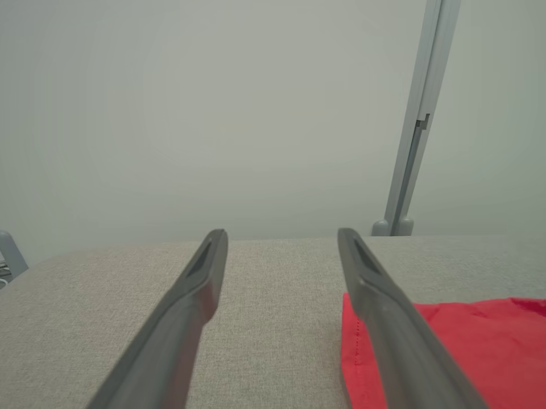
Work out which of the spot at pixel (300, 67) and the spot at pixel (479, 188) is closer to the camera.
spot at pixel (300, 67)
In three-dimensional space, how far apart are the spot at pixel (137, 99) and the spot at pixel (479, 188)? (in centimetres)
82.3
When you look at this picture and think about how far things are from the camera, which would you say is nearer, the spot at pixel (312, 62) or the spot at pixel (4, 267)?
spot at pixel (312, 62)
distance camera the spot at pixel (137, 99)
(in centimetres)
57.5
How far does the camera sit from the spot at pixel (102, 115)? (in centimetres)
58.7
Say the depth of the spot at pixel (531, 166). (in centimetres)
65.2
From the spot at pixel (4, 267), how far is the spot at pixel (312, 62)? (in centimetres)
116.4
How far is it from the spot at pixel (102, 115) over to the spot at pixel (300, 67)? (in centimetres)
41.2
